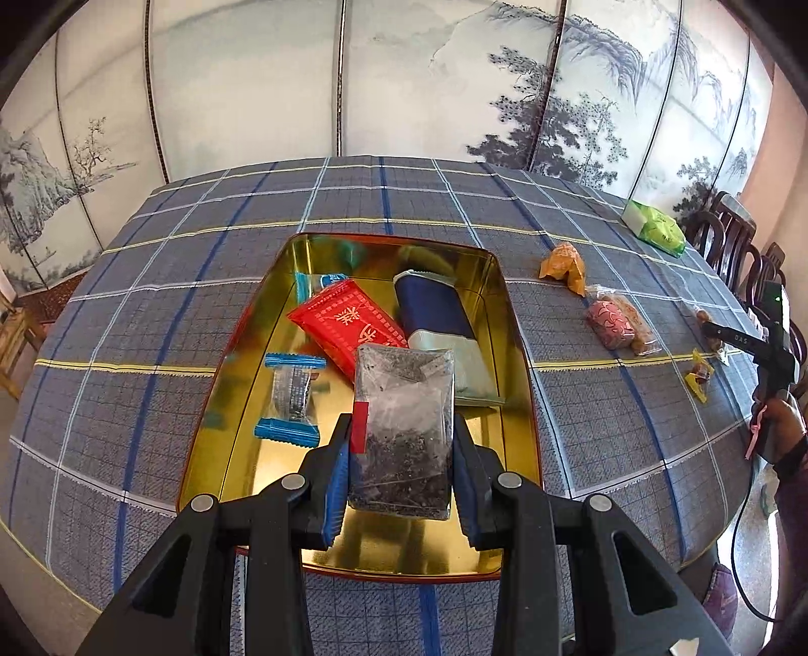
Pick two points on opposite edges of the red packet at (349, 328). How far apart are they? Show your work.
Actual size ≈ 5.4 cm
Edge pixels: (324, 353), (376, 303)
Apparent size = √((376 - 324)² + (353 - 303)²) = 72 px
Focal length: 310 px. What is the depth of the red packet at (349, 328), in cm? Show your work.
Depth = focal length × actual size / apparent size = 310 × 5.4 / 72 = 23.2 cm
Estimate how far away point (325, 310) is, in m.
0.22
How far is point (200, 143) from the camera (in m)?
0.54
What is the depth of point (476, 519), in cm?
6.6
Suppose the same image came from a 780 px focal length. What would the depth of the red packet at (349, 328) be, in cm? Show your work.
Depth = focal length × actual size / apparent size = 780 × 5.4 / 72 = 58.5 cm
